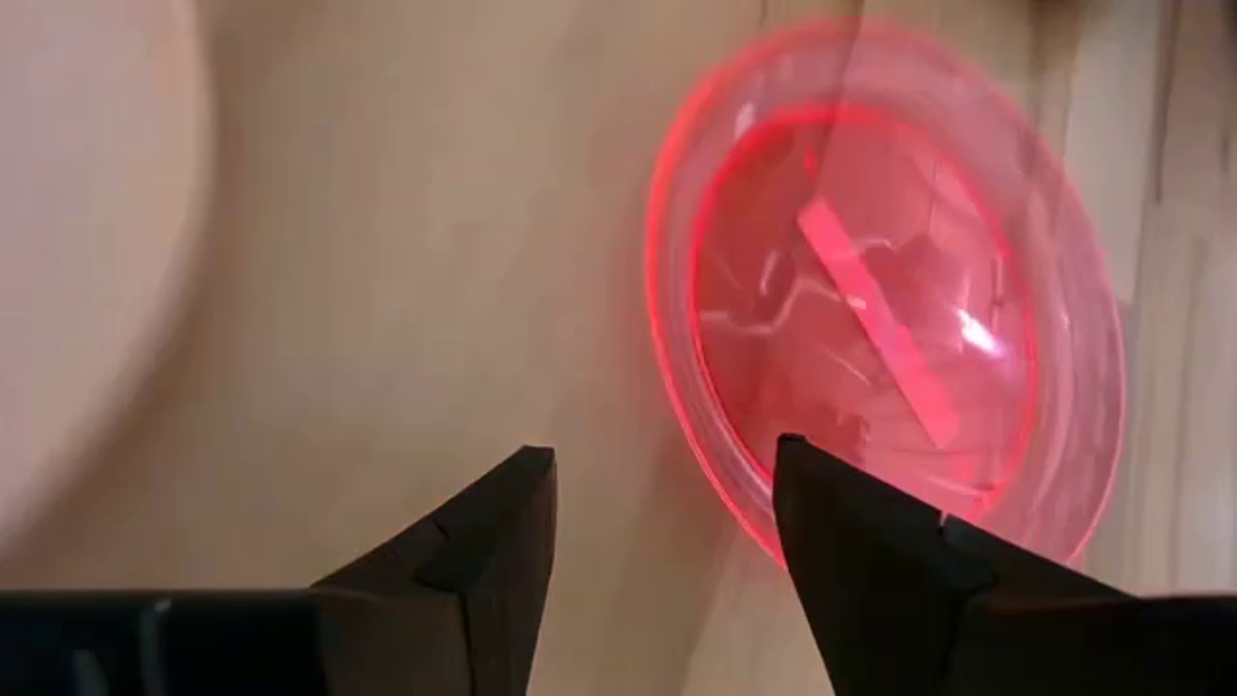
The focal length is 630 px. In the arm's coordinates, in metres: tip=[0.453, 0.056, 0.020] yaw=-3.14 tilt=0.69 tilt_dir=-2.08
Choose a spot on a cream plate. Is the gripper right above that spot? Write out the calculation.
Cream plate: pixel (78, 231)
Going straight down, the gripper lands at: (618, 464)
Gap right in the picture ≈ -0.098 m
Gap up in the picture ≈ 0.035 m
Picture right, in the arm's axes = (cos(yaw), sin(yaw)) = (cos(-3.14), sin(-3.14)) = (-1.000, -0.002)
Picture up, in the arm's axes = (-sin(yaw), cos(yaw)) = (0.002, -1.000)
Move = gap right × picture right + gap up × picture up = -0.098 × (-1.000, -0.002) + 0.035 × (0.002, -1.000) = (0.098, -0.035) m
New position = tip + move = (0.453, 0.056) + (0.098, -0.035) = (0.551, 0.021) m
Distance to move = √(0.098² + (-0.035)²) = 0.104 m
Lined up (within 0.02 m)? 0.104 ≥ 0.02, so no
